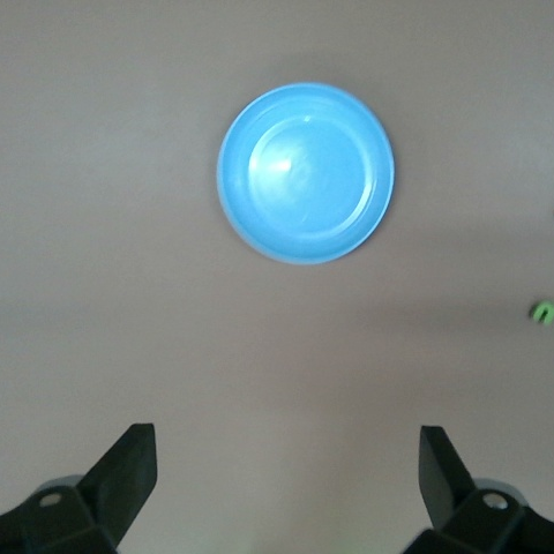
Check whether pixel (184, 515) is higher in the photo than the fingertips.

No.

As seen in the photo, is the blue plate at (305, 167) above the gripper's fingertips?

Yes.

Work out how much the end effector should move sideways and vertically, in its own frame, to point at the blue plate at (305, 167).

Left: 0.2 cm; up: 16.3 cm.

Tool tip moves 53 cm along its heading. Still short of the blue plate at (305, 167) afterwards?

No.

